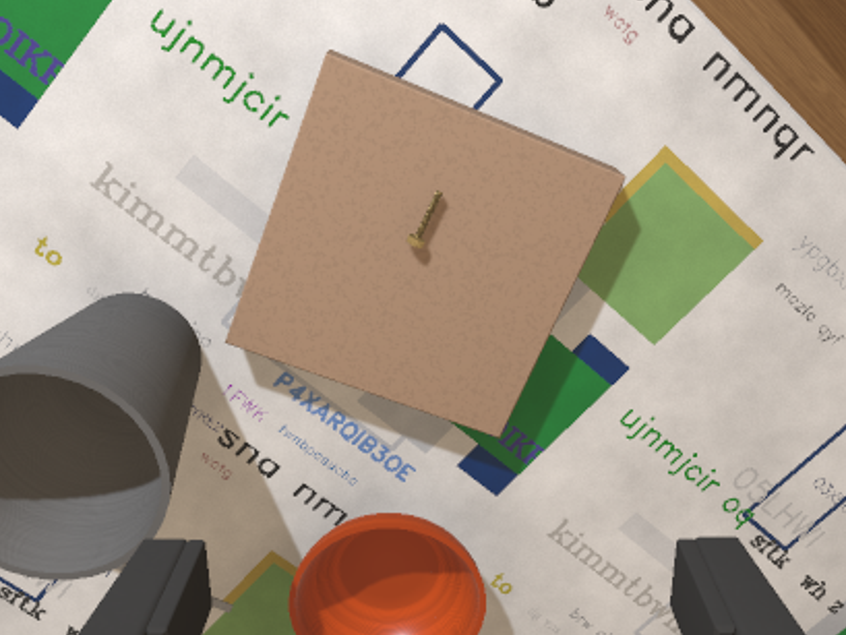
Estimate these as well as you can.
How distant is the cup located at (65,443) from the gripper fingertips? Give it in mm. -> 291 millimetres
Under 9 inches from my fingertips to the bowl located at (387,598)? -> no
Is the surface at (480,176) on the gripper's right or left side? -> right
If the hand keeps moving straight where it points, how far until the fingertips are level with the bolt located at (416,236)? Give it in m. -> 0.240 metres
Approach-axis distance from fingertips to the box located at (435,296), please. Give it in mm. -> 245 millimetres
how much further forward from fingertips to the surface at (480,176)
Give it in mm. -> 245 millimetres
